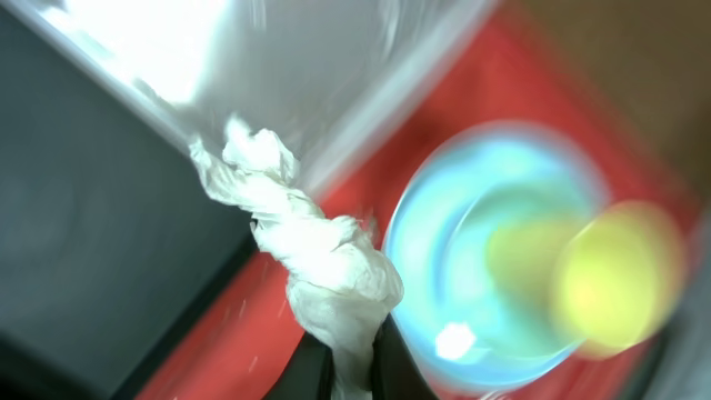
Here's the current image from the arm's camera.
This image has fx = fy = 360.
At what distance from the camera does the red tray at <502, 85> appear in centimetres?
27.2
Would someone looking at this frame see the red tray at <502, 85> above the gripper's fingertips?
yes
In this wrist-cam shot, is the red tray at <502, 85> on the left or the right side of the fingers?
right
